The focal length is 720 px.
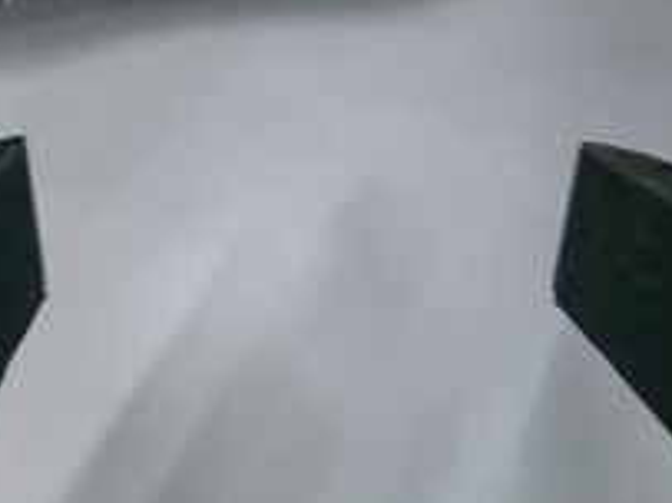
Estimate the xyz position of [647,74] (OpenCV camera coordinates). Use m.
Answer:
(0.081, -0.047, 0.196)

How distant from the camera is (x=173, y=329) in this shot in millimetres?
144

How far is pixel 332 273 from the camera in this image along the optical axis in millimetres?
155

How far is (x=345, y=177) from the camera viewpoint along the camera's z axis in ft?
0.552

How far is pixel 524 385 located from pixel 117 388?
8.0 centimetres

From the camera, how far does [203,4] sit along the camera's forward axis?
190mm

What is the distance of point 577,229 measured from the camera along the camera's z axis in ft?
0.350

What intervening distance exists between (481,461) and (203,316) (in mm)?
60

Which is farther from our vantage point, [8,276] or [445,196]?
[445,196]

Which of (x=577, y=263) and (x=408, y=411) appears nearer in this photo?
(x=577, y=263)

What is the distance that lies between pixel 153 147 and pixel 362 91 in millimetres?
55

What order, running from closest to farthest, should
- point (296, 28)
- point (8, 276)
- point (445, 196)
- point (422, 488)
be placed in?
1. point (8, 276)
2. point (422, 488)
3. point (445, 196)
4. point (296, 28)

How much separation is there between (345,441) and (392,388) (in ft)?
0.046

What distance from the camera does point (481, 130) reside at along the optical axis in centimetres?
18.0

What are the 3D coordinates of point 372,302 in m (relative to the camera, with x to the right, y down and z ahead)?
(0.007, 0.011, 0.153)

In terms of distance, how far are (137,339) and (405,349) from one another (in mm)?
54

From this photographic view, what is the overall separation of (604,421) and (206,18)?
13.5 cm

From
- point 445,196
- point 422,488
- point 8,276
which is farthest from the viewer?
point 445,196

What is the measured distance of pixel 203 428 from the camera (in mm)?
136

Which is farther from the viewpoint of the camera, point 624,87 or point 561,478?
point 624,87

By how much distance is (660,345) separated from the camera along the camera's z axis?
0.306 ft

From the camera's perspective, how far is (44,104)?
0.549 feet

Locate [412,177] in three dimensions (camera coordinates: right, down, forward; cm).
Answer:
(1.7, -1.8, 17.1)
